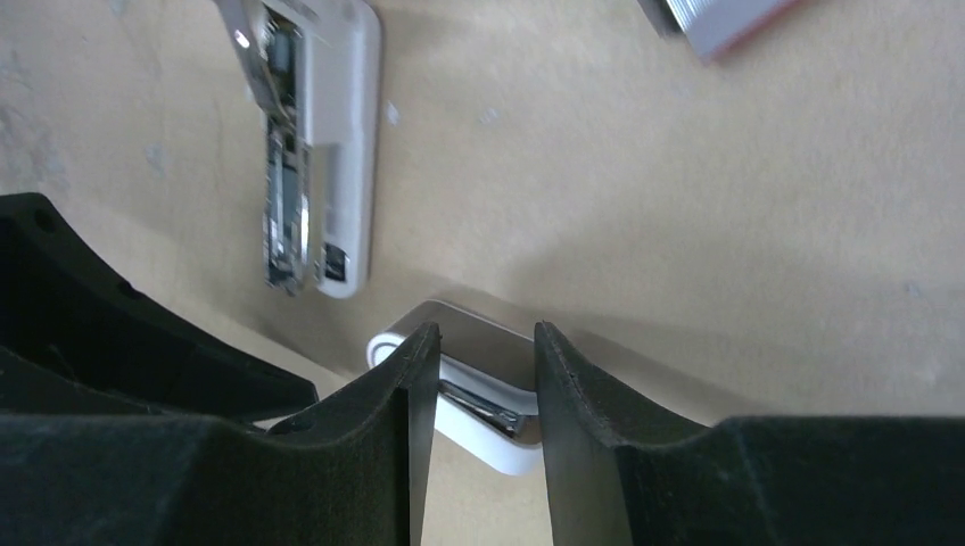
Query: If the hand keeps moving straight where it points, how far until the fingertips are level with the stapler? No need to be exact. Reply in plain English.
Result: The stapler is 6 cm ahead.
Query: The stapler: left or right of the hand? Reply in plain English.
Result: Should be left.
